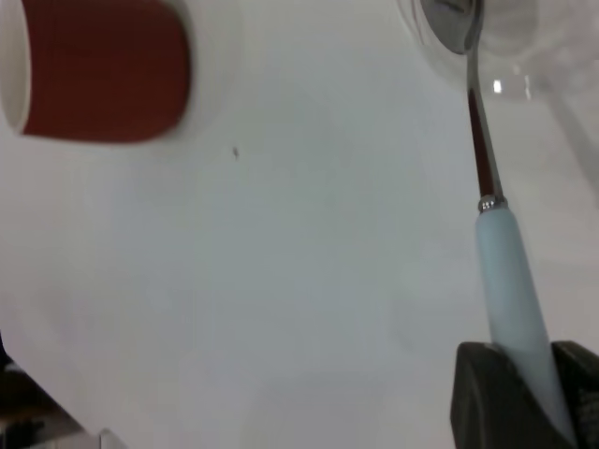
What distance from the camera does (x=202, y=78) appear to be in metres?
0.33

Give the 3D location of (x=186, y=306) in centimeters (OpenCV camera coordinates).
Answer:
(-7.1, 5.0, 37.2)

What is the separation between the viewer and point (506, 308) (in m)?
0.12

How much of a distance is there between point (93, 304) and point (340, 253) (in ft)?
1.10

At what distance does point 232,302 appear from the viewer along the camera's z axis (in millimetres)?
327

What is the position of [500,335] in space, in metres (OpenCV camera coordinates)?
(0.042, 0.022, 0.118)

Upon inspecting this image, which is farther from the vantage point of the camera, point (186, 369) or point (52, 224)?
point (52, 224)

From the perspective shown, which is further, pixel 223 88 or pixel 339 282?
pixel 223 88

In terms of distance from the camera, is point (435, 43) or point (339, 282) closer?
point (435, 43)

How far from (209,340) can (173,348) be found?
5.2 centimetres

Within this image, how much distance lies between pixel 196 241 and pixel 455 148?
0.642ft

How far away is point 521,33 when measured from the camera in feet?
0.58

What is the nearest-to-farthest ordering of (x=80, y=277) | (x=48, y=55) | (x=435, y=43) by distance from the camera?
(x=435, y=43) < (x=48, y=55) < (x=80, y=277)

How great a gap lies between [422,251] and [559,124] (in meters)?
0.07

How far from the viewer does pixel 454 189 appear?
0.20 m

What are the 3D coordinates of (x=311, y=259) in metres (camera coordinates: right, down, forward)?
(0.008, 0.014, 0.267)

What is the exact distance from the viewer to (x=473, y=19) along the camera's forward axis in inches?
7.32

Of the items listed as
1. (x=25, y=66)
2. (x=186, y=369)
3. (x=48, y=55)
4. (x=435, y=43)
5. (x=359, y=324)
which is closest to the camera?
(x=435, y=43)

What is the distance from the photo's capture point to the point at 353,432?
25.8 cm

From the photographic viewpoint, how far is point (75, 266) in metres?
0.54

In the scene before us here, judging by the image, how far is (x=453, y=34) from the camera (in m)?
0.19

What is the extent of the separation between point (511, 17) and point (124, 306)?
1.198ft

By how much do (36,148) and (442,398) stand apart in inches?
20.83
